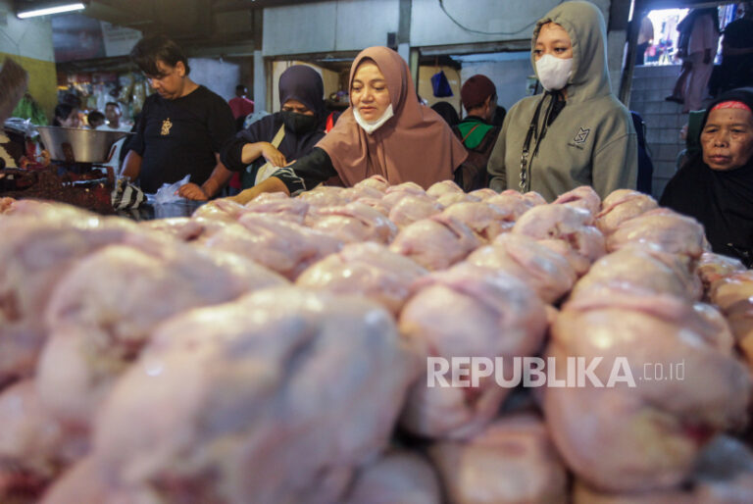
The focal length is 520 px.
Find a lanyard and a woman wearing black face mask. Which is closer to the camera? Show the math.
Lanyard: pixel (530, 137), depth ~ 198.0 cm
Woman wearing black face mask: pixel (280, 128), depth ~ 243.0 cm
Comparison: 198.0 < 243.0
Answer: lanyard
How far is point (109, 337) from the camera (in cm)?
62.8
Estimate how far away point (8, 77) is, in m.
1.453
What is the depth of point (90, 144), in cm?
192.2
